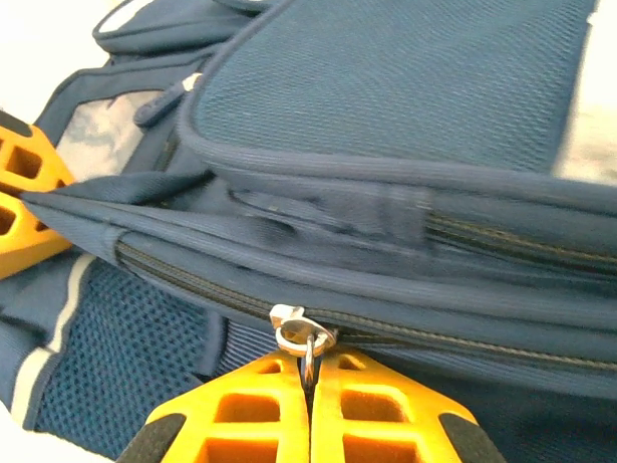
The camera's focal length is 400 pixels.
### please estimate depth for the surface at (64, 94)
25.7 centimeters

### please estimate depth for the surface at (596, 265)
7.1 centimeters

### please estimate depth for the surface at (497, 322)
7.6 centimeters

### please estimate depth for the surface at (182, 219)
10.3 centimeters

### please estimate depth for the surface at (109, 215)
11.8 centimeters

